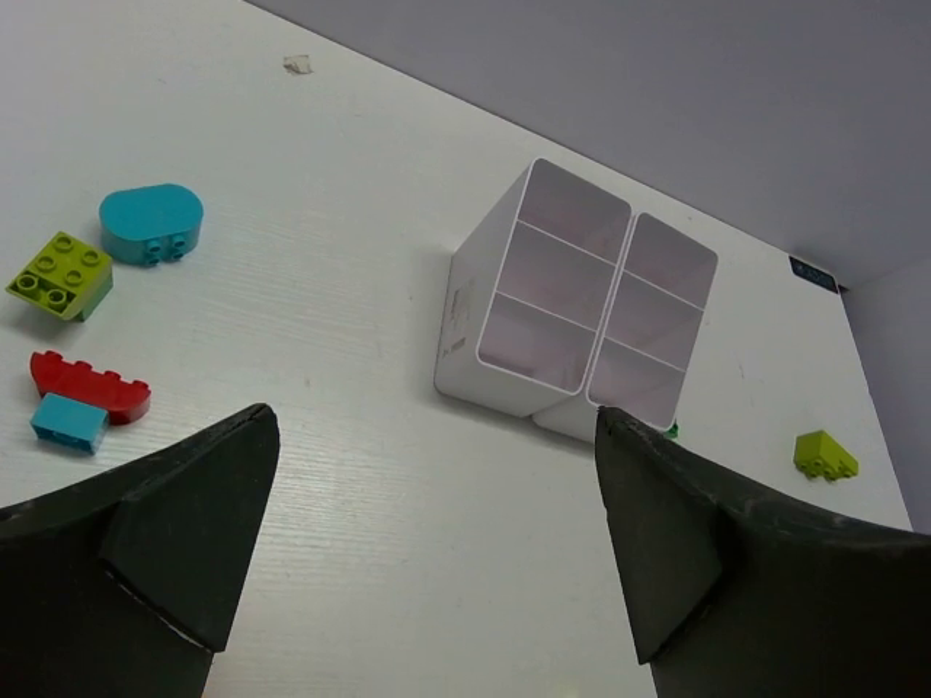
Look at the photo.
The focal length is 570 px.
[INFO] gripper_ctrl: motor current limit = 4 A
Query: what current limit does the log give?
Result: The motor current limit is 4 A.
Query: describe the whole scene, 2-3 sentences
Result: Two dark gripper fingers reach in from the bottom corners over a white table. Two white bins with three compartments each stand side by side, and toy bricks in red, green and blue tones are scattered around. A plain grayish wall runs behind the table.
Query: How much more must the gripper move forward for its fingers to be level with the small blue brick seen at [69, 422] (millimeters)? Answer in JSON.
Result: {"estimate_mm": 85}
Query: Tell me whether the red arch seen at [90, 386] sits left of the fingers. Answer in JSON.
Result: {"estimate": true}
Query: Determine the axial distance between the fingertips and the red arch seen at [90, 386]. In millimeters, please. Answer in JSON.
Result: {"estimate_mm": 107}
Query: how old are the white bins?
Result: can't tell from a photo
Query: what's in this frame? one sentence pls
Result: A white tabletop with white divided bins and some colorful toy bricks, seen between two dark gripper fingers.
